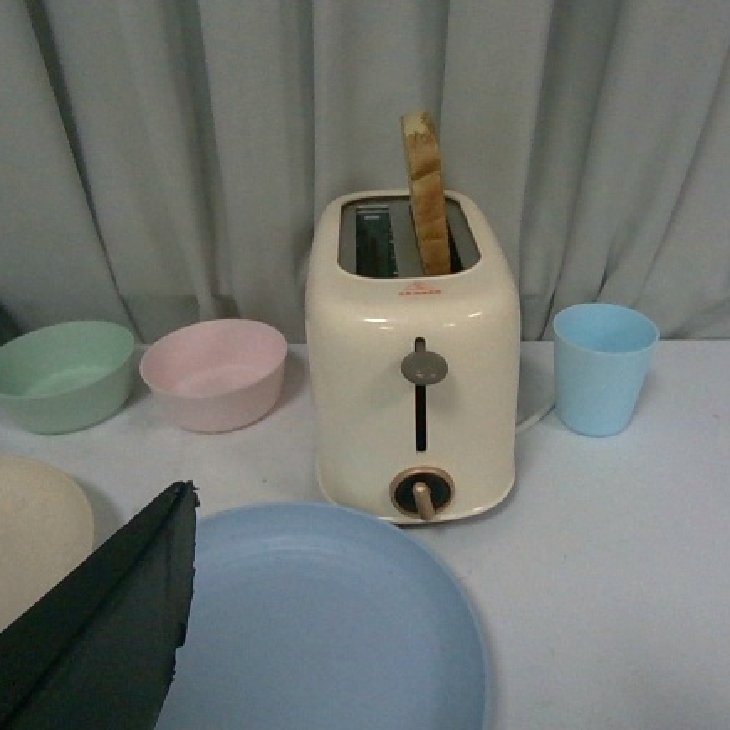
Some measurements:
For the blue plate located at (x=329, y=621) to get to the blue cup located at (x=613, y=378), it must be dragged across the image to the right.
Vertical direction of the blue cup located at (x=613, y=378) from the blue plate located at (x=329, y=621) in the frame: up
